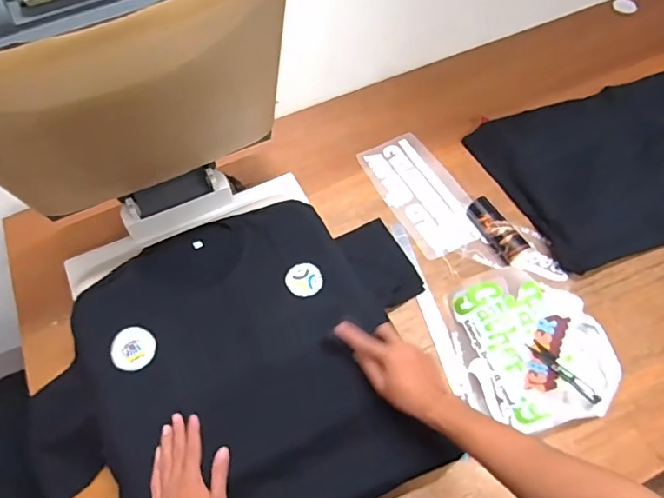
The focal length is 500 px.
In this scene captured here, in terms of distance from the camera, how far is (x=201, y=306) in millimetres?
753

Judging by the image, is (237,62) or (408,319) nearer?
(237,62)

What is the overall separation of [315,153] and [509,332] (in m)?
0.525

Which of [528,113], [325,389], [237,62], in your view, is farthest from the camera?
[528,113]

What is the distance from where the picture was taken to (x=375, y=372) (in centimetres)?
65.8

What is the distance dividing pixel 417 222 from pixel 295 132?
0.333 metres

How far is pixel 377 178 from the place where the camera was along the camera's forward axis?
1.026m

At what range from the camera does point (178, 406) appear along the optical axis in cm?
67.2

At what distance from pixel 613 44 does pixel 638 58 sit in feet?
0.217

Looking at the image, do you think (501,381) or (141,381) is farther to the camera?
(501,381)

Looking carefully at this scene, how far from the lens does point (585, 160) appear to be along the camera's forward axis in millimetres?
996

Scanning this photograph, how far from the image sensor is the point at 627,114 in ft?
3.413

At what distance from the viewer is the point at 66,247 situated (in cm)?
90.6

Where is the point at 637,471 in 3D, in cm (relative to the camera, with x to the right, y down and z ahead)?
(45.4, 33.3, 76.5)

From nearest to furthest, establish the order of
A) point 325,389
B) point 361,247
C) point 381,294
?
point 325,389 → point 381,294 → point 361,247

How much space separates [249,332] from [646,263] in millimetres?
718

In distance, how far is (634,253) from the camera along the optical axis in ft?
3.081

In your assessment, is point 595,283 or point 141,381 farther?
point 595,283

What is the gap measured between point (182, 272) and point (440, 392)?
0.424m

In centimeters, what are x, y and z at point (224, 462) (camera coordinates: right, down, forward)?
(-13.8, 27.4, 63.4)

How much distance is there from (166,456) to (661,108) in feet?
3.669

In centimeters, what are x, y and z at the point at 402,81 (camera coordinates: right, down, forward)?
(15.2, -36.4, 111.0)

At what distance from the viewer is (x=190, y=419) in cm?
66.3
